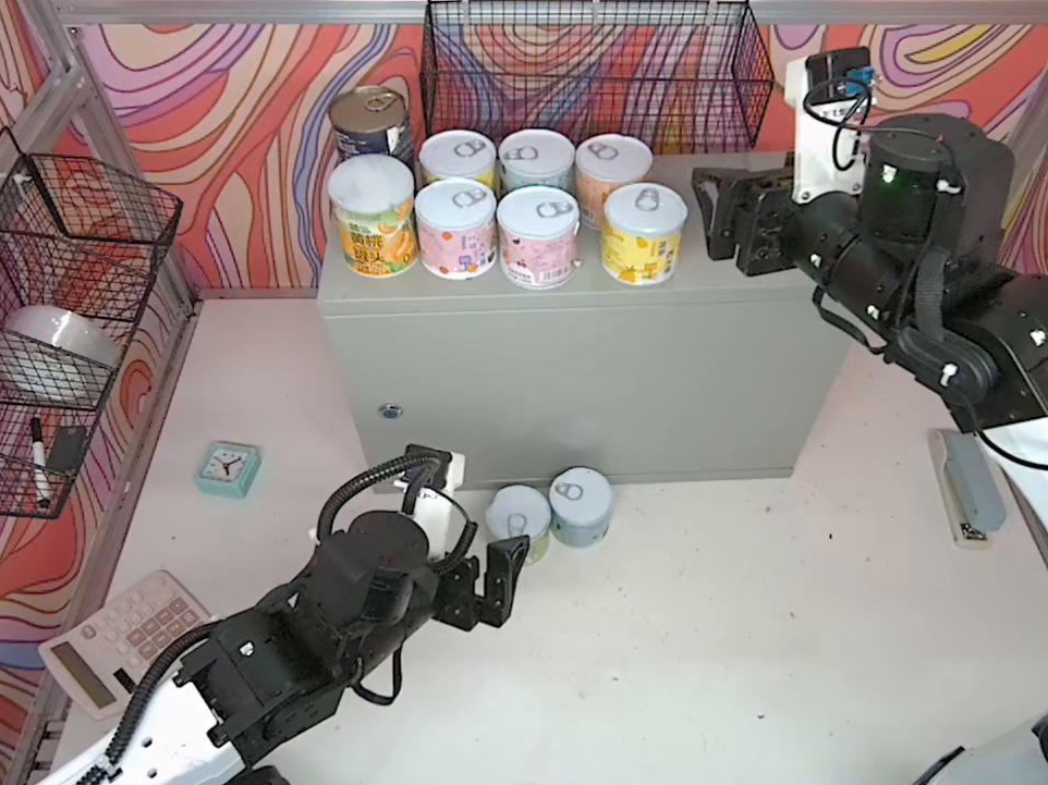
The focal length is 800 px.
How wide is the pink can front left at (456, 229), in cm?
7.3
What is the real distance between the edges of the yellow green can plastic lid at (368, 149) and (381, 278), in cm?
11.7
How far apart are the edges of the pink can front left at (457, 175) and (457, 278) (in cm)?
9.7
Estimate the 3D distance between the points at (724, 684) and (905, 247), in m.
0.593
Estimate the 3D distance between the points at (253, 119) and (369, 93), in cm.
35.8
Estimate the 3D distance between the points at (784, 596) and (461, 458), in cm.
48.3
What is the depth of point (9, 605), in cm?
85.7
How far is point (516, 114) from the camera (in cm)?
105.5
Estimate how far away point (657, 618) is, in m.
0.910
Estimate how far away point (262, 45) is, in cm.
97.6
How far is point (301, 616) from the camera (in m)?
0.546
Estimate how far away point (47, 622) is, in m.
0.916
